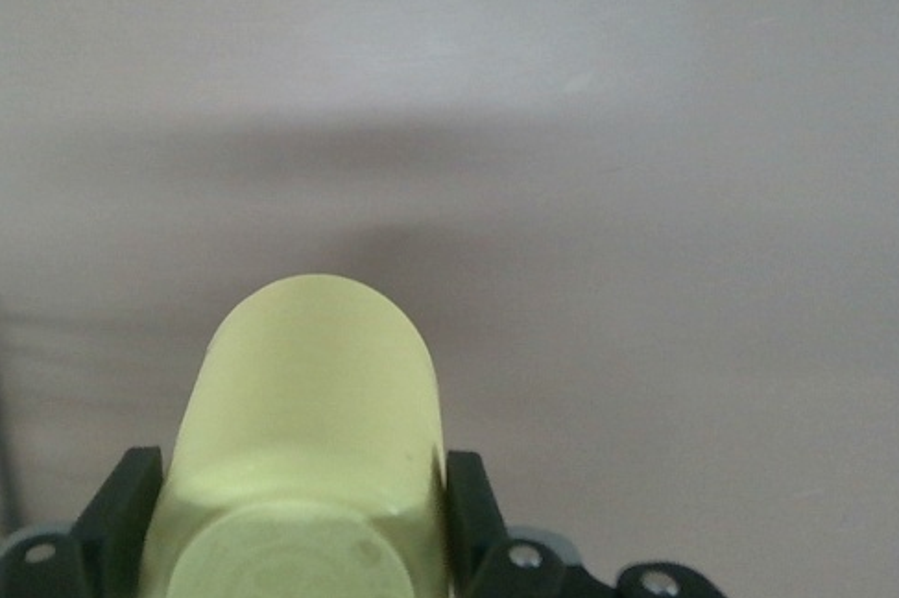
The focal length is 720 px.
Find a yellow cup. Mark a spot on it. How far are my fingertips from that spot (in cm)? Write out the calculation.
Where the fingertips would meet: at (308, 484), depth ≈ 16.4 cm
Yellow cup: at (296, 552), depth ≈ 12.5 cm
Ahead = object depth - fingertip depth = 12.5 - 16.4 = -3.9 cm
Right of the fingertips ≈ 0.0 cm
Down from the fingertips ≈ -0.2 cm
Distance = √(ahead² + right² + down²) = √((-3.9)² + 0.0² + (-0.2)²) = 3.9 cm
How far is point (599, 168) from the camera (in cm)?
36.6
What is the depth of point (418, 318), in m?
0.39
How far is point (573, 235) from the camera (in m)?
0.37
